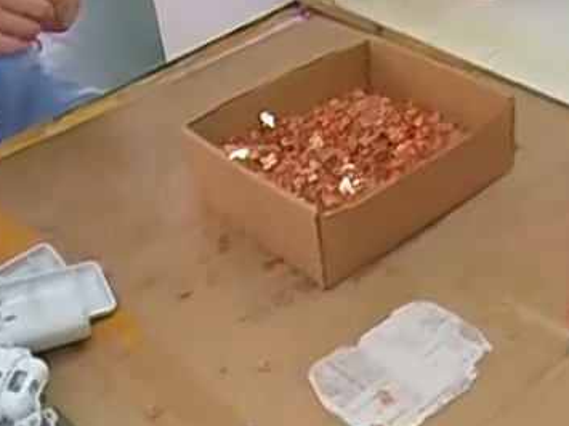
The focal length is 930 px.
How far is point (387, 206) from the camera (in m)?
0.738
